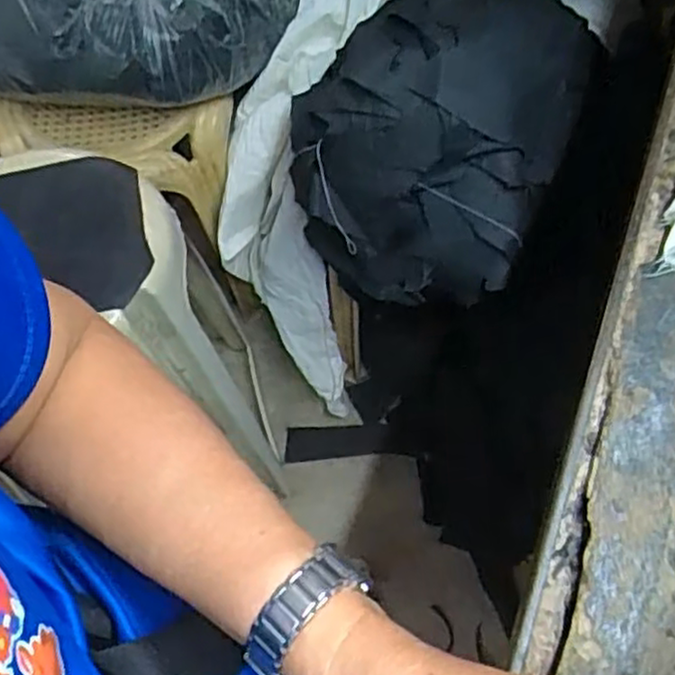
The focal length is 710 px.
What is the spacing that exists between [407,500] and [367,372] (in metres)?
0.222

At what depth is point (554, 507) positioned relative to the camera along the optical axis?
1.243ft

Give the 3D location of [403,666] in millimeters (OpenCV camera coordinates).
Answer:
(22, 111, 242)

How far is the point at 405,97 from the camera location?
71.5cm

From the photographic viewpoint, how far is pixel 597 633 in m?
0.340

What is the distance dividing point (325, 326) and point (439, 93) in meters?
0.480

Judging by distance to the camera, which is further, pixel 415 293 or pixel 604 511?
pixel 415 293

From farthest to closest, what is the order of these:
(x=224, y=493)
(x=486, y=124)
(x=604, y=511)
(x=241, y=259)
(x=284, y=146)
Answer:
(x=241, y=259) > (x=284, y=146) > (x=486, y=124) > (x=604, y=511) > (x=224, y=493)

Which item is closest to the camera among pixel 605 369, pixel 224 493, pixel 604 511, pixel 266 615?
pixel 266 615

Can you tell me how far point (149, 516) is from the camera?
287 mm

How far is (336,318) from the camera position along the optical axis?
1.103 m

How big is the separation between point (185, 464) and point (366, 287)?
0.593 meters

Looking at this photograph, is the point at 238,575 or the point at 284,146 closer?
the point at 238,575

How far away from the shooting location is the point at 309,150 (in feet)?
2.746

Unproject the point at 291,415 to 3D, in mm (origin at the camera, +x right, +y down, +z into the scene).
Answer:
(-78, 133, 1213)

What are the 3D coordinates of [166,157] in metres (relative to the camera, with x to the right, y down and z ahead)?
(-0.228, -0.240, 0.948)

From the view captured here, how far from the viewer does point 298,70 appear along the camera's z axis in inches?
36.86

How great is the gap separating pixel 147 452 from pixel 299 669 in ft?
0.345

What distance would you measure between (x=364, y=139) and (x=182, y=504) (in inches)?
22.16

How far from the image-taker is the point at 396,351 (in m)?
1.181

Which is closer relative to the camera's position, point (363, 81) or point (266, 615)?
point (266, 615)

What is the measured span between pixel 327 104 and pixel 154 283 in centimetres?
27.3

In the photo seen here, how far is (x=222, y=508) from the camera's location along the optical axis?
288 mm
